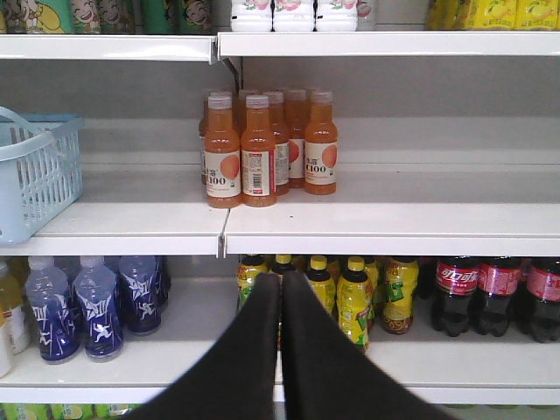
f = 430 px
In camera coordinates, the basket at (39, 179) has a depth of sixty-eight centimetres.
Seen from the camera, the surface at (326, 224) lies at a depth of seventy-two centimetres.
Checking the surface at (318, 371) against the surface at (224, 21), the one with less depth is the surface at (318, 371).
